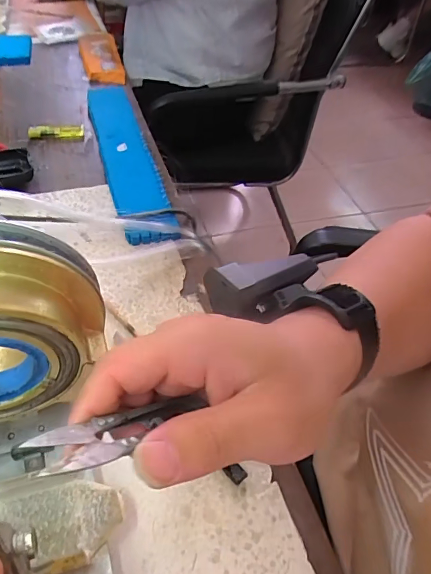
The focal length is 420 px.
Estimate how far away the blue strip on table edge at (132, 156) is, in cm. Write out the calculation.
Opposite edges: (101, 87), (155, 241)
True size ≈ 21.6 cm
Apparent size = √((155 - 101)² + (241 - 87)²) = 163 px
Depth = focal length × true size / apparent size = 420 × 21.6 / 163 = 55.7 cm
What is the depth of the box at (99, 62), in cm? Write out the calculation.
Opposite edges: (93, 33), (109, 84)
True size ≈ 9.4 cm
Apparent size = √((109 - 93)² + (84 - 33)²) = 53 px
Depth = focal length × true size / apparent size = 420 × 9.4 / 53 = 74.5 cm
